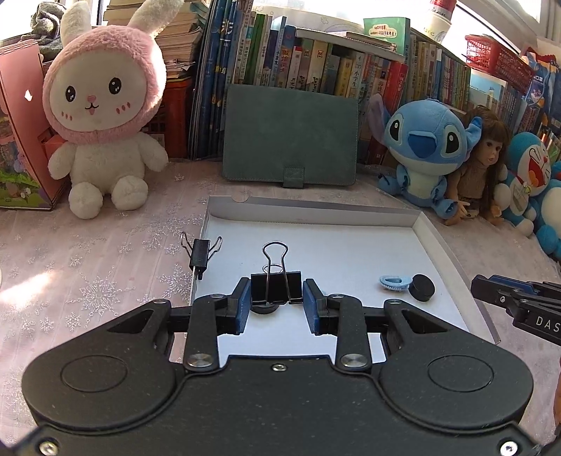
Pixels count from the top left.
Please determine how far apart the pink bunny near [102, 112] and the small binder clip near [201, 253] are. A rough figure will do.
About 8 in, straight-line.
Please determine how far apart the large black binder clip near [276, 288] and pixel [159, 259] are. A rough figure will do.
About 6 in, straight-line.
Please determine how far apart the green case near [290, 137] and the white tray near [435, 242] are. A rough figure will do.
About 10 in, straight-line.
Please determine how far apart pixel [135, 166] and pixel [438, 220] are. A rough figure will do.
About 19 in, straight-line.
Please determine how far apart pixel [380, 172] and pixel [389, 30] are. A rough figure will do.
About 12 in, straight-line.
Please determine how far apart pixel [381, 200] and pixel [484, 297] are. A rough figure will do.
About 10 in, straight-line.
